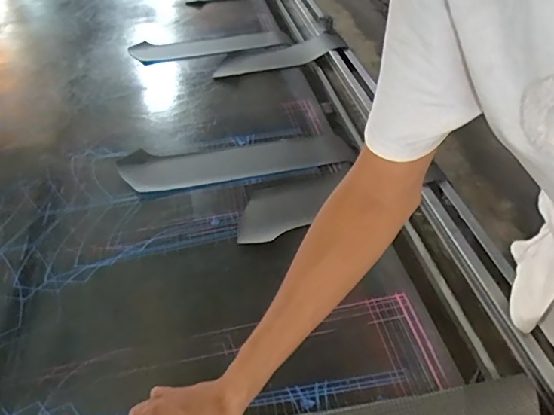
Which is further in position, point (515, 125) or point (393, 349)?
point (393, 349)

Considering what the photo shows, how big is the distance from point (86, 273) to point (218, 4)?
111.5 centimetres

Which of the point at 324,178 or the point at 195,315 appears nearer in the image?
the point at 195,315

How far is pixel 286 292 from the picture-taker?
16.97 inches

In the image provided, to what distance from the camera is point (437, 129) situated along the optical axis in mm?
336

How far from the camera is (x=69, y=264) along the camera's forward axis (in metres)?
0.63

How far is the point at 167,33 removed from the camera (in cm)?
125.9

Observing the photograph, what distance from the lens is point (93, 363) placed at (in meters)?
0.52

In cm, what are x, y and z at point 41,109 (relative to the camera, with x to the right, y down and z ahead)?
(-52.9, -22.0, 92.9)

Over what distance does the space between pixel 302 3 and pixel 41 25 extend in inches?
32.25

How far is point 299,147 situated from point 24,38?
93.0 centimetres

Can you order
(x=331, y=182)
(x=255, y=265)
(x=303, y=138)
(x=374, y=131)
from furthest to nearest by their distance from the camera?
(x=303, y=138) → (x=331, y=182) → (x=255, y=265) → (x=374, y=131)

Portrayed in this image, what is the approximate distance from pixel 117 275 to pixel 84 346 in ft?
0.36

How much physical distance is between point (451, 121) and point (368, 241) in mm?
136

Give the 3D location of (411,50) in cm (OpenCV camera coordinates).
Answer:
(9.5, -11.2, 30.2)

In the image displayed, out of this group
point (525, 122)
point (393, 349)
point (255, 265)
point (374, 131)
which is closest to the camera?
point (525, 122)

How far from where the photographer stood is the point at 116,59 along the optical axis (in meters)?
1.15

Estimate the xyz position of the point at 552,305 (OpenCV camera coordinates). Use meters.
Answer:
(0.284, 0.101, 0.458)

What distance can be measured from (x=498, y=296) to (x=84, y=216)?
62.3 centimetres

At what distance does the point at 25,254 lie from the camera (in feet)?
2.10

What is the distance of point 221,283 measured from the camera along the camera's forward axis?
0.59 metres

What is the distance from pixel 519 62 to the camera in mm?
273

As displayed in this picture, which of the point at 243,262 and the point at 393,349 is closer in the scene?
the point at 393,349
